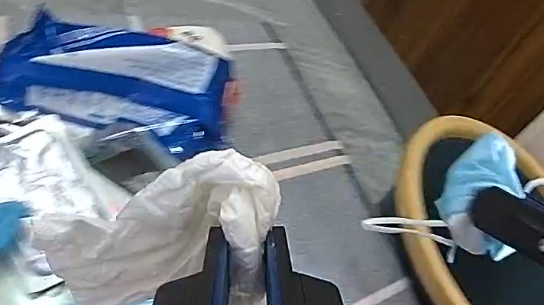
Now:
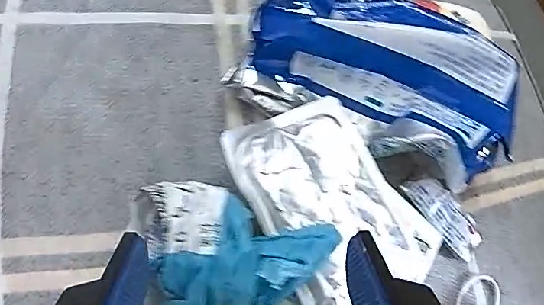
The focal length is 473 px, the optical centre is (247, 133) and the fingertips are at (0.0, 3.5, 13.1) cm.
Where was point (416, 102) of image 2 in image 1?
[127, 109]
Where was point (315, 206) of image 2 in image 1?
[23, 193]
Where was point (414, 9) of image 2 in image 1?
[136, 36]
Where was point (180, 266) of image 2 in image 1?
out of view
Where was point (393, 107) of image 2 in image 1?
[110, 117]
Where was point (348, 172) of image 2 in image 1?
[57, 168]
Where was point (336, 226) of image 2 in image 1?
[30, 204]
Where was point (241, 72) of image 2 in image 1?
out of view
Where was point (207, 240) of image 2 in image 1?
out of view
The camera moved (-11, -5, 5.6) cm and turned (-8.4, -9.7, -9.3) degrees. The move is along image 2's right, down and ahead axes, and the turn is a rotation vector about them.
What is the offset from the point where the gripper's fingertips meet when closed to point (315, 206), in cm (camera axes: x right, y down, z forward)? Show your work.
In image 1: (23, 193)
Lens distortion: too large to triangulate
Depth by eye ≈ 19.4 cm
Right of the camera = (x - centre x) * depth / focal length = (315 - 247) * 19.4 / 473 = 2.8 cm
Down from the camera = (y - centre y) * depth / focal length = (206 - 133) * 19.4 / 473 = 3.0 cm
Offset = (right, down, depth) - fingertips = (2.8, 3.0, 19.4) - (0.0, 3.5, 13.1) = (2.8, -0.5, 6.3) cm
Between the fingers? no
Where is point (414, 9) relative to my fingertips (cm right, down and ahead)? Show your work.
In image 1: (136, 36)
Lens distortion: too large to triangulate
Depth by eye ≈ 24.5 cm
Right of the camera ≈ 9.3 cm
Down from the camera ≈ -6.9 cm
Offset = (right, down, depth) - fingertips = (9.3, -6.9, 24.5) - (0.0, 3.5, 13.1) = (9.3, -10.4, 11.4) cm
Between the fingers? no
